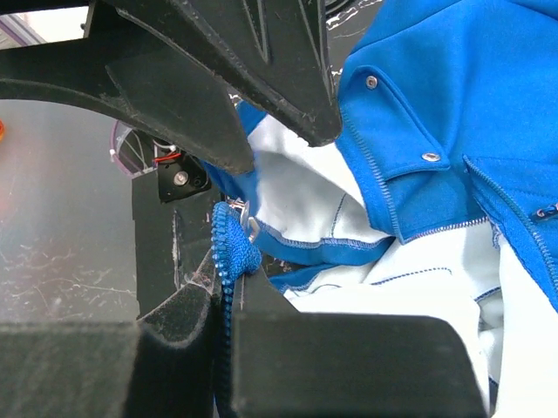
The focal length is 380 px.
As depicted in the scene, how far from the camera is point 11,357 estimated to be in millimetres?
30

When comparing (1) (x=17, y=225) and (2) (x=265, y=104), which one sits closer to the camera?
(2) (x=265, y=104)

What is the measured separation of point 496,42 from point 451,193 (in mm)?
139

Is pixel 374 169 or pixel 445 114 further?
pixel 445 114

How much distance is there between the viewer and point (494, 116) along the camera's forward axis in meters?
0.327

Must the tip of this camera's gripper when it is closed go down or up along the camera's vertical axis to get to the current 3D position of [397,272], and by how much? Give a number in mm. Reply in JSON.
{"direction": "down", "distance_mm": 32}

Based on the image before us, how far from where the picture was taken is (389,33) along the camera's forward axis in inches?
14.72

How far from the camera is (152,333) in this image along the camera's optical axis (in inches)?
1.57

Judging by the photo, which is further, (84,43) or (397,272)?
(397,272)

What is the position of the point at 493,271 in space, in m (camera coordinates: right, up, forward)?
(0.162, -0.047, 0.296)

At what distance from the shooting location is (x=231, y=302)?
0.294 ft

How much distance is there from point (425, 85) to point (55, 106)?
600 millimetres

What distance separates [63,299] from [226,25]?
46.5cm

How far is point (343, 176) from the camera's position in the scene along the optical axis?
0.288 m

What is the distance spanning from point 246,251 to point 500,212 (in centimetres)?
23.4

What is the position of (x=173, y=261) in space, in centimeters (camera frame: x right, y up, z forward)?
(-12.3, -6.1, 43.0)

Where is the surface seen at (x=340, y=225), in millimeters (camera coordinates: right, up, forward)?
(51, -14, 322)

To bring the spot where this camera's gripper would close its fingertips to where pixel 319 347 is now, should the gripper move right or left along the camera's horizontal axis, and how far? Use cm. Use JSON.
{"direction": "right", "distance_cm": 2.2}

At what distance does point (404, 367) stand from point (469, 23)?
0.379 meters

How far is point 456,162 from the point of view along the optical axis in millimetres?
322

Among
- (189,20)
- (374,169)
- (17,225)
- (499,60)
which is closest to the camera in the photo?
(189,20)

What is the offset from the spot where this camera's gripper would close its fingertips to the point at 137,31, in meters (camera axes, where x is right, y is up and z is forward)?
(-0.044, 0.096, 0.012)

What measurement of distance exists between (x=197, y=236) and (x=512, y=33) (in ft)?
1.177

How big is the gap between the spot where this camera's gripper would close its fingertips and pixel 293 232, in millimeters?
179

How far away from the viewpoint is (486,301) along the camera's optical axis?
0.296 meters

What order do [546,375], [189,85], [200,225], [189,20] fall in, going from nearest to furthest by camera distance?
[189,20]
[189,85]
[546,375]
[200,225]

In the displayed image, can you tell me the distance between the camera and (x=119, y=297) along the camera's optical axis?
0.432 m
